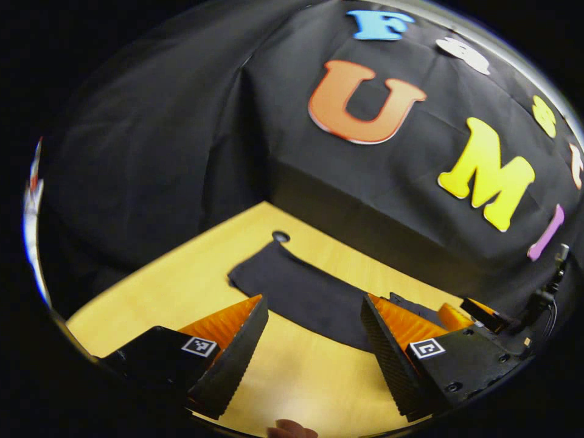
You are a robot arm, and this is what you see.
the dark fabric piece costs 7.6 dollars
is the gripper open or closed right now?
the gripper is open.
Less than 600 mm between the lens and the spot at (297, 292)?
Yes
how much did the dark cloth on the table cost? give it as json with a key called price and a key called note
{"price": null, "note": "can't tell the price from the photo"}
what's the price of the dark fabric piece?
7.6 dollars
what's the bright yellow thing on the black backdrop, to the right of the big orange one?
a letter m
